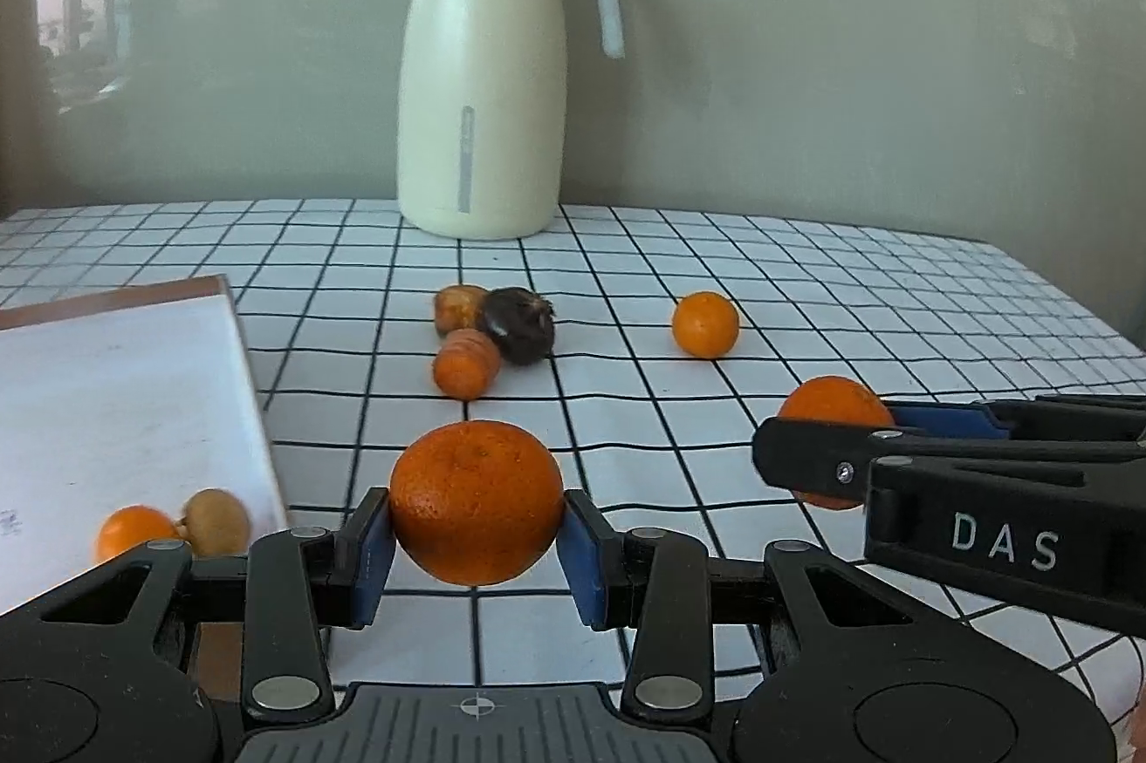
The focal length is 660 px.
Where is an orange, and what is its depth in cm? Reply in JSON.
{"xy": [476, 500], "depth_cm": 12.9}
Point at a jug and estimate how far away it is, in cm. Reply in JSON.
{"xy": [483, 68], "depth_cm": 43.2}
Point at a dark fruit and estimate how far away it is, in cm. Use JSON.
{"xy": [521, 325], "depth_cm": 32.6}
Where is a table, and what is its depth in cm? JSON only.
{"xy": [871, 303], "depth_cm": 43.7}
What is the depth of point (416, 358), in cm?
34.2
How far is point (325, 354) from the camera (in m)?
0.34
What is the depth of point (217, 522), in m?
0.20
